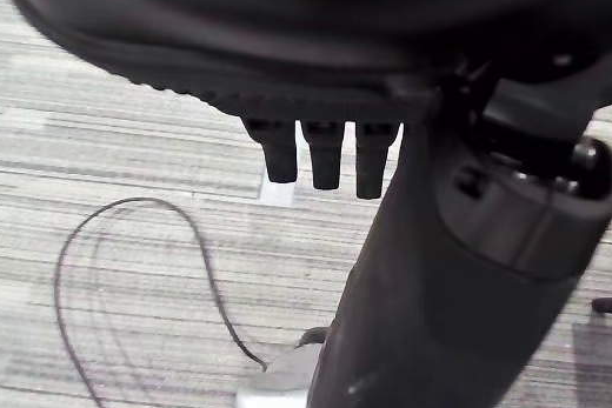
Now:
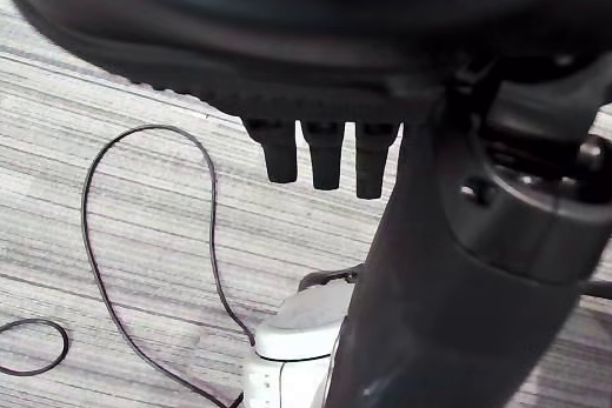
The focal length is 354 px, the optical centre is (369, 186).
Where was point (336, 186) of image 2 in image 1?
on the gripper
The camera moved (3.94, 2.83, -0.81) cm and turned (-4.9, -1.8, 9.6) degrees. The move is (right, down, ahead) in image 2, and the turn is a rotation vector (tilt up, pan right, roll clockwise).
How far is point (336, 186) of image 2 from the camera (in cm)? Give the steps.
Same point in image 1: it moves with the camera, so can't triangulate
Depth: about 7.8 cm
